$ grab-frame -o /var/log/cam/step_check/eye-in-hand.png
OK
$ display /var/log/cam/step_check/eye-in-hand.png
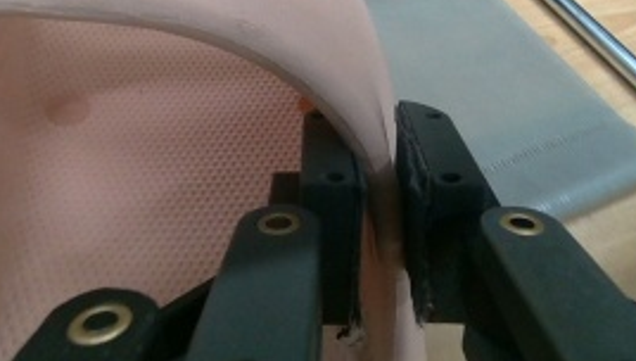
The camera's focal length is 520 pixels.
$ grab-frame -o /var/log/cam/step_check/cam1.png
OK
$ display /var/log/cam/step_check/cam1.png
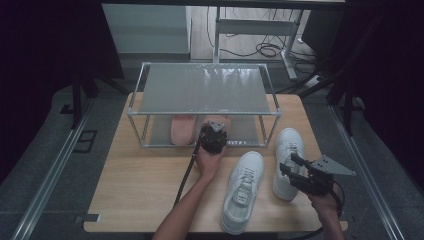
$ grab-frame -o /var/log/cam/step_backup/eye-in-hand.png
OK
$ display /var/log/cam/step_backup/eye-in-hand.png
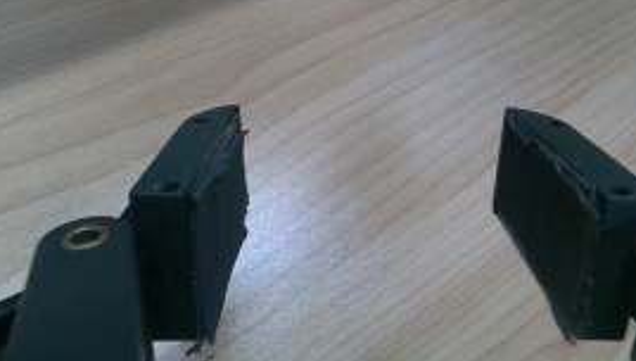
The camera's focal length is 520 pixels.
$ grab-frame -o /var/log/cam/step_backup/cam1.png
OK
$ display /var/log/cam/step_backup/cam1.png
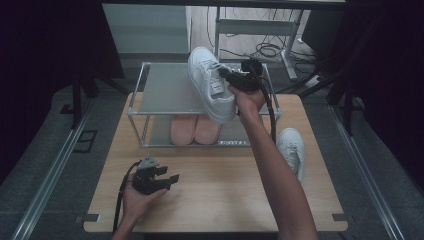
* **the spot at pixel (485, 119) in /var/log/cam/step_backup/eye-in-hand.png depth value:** 18.5 centimetres
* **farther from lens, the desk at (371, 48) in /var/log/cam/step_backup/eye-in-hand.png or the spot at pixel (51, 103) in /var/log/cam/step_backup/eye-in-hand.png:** the desk at (371, 48) in /var/log/cam/step_backup/eye-in-hand.png
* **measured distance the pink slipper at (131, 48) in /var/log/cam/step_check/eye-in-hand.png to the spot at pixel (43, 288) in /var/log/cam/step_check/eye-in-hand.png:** 6.4 centimetres
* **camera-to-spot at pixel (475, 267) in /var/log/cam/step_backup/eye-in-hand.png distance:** 15.6 centimetres
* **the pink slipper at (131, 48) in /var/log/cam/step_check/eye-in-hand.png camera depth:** 13.9 centimetres
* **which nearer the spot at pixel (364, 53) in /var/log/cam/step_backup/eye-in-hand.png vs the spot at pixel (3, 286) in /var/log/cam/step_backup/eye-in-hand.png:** the spot at pixel (3, 286) in /var/log/cam/step_backup/eye-in-hand.png
